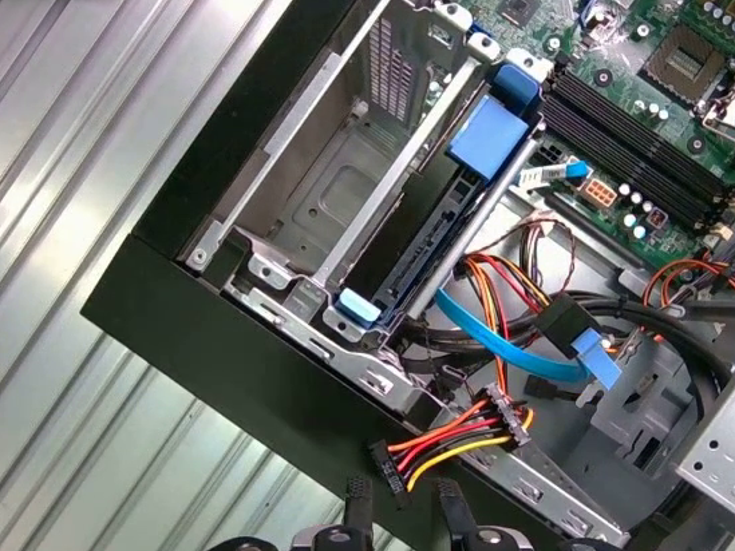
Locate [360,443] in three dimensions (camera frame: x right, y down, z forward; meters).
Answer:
(-0.002, 0.061, 0.190)

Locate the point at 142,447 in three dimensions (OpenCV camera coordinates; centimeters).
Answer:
(-16.0, 12.2, 37.0)

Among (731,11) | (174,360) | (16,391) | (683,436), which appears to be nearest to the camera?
(174,360)

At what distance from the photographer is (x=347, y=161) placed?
0.367 meters

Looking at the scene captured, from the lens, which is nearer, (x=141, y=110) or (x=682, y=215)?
(x=682, y=215)

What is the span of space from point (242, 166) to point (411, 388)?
0.103 metres

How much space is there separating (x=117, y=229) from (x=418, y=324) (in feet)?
0.742

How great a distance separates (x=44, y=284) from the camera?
375 millimetres

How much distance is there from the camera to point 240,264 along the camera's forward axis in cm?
20.0

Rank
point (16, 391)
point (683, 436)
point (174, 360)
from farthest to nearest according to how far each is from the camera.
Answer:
point (16, 391) > point (683, 436) > point (174, 360)

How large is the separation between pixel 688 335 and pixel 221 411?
239 millimetres

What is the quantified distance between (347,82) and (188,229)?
16.2 centimetres

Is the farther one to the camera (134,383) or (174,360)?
(134,383)

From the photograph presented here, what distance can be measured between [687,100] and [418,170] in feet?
0.797

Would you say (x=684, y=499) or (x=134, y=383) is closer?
(x=684, y=499)

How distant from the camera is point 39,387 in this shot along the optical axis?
37.3 cm

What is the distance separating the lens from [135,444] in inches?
14.59

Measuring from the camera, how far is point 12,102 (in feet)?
1.235

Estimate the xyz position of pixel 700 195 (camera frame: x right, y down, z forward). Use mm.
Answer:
(217, -52, 341)

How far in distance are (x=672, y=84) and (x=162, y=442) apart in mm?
424

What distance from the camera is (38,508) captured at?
37.0cm

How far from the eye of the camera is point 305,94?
200 mm

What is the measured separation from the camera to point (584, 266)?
1.177 feet
